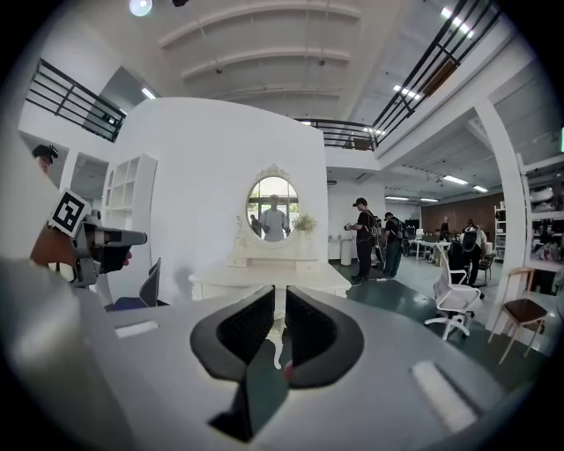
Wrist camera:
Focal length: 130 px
**Question:** camera to the spot at pixel 180,282 distance pls
[m]
**Answer:** 1.22 metres

**Question:** The spot at pixel 206,158 or the spot at pixel 355,196, farther from camera?
**Answer:** the spot at pixel 355,196

**Question:** how far between the spot at pixel 206,158 and the spot at pixel 235,240
[m]
**Answer:** 0.91 metres

**Question:** distance camera the spot at pixel 312,261
[m]
**Answer:** 1.05 metres

